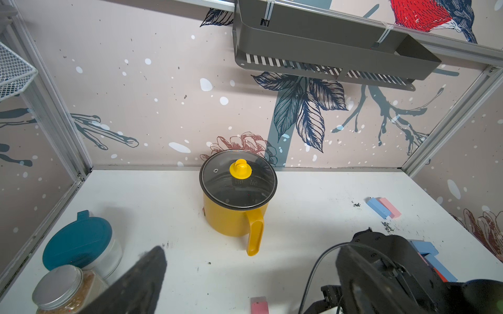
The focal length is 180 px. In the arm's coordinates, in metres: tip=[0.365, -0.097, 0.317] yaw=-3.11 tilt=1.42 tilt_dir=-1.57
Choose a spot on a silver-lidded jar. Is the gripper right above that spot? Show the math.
Silver-lidded jar: pixel (59, 288)
Where the gripper would land: below the image
Error right in the image ~ -0.204 m
Error up in the image ~ 0.037 m
Image right, in the arm's axes = (cos(yaw), sin(yaw)) = (cos(-3.11), sin(-3.11)) = (-1.000, -0.032)
Image up, in the arm's axes = (-sin(yaw), cos(yaw)) = (0.032, -1.000)
Move = error right * image right + error up * image up = -0.204 * (-1.000, -0.032) + 0.037 * (0.032, -1.000) = (0.205, -0.030) m
Goal = tip + move = (0.365, -0.097) + (0.205, -0.030) = (0.570, -0.127) m
Length of the move = sqrt(0.205**2 + (-0.030)**2) = 0.207 m
Lined up (within 0.02 m)? 0.207 >= 0.02, so no
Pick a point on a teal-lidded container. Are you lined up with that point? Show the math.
Teal-lidded container: pixel (78, 242)
Where the gripper would land: below the image
Error right in the image ~ -0.242 m
Error up in the image ~ 0.105 m
Image right, in the arm's axes = (cos(yaw), sin(yaw)) = (cos(-3.11), sin(-3.11)) = (-1.000, -0.032)
Image up, in the arm's axes = (-sin(yaw), cos(yaw)) = (0.032, -1.000)
Move = error right * image right + error up * image up = -0.242 * (-1.000, -0.032) + 0.105 * (0.032, -1.000) = (0.245, -0.097) m
Goal = tip + move = (0.365, -0.097) + (0.245, -0.097) = (0.610, -0.194) m
Length of the move = sqrt(0.245**2 + (-0.097)**2) = 0.264 m
Lined up (within 0.02 m)? 0.264 >= 0.02, so no
